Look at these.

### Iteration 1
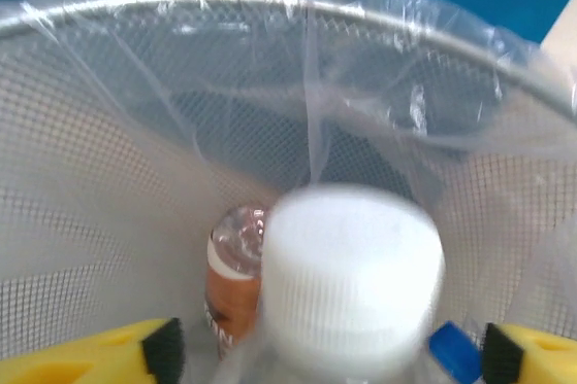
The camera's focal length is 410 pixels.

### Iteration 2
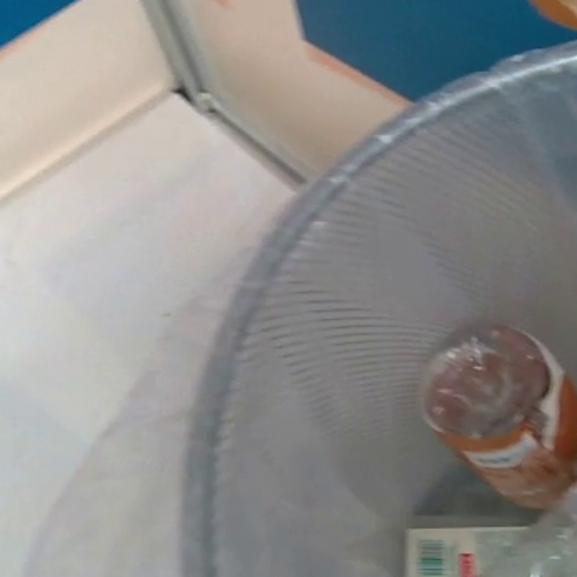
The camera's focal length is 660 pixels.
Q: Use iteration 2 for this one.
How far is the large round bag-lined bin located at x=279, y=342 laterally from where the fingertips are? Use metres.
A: Around 0.004 metres to the right.
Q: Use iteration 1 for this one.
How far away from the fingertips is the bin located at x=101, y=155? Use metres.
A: approx 0.123 metres
